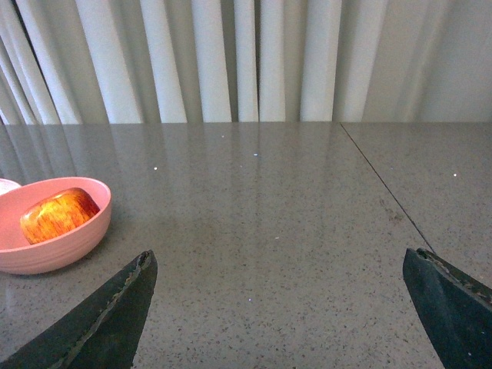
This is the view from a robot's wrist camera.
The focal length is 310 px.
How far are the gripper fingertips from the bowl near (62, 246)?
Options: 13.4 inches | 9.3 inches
9.3 inches
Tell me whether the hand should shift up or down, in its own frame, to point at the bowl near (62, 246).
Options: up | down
down
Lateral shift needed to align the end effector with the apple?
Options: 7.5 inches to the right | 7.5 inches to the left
7.5 inches to the left
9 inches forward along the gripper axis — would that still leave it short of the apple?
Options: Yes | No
No
